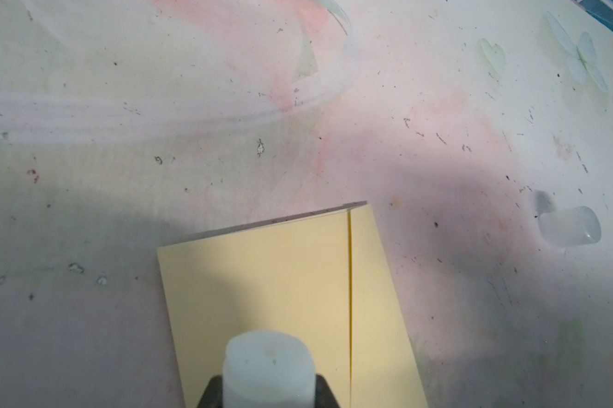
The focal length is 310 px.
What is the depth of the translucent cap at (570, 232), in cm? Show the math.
Real span ≈ 2.5 cm
Endpoints: (567, 209), (573, 246)
Span in the image = √((573 - 567)² + (246 - 209)²) = 37 px
Distance = focal length × real span / span in the image = 310 × 2.5 / 37 = 20.9 cm
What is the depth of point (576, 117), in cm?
31.4
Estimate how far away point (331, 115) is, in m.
0.175
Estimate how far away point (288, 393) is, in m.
0.068
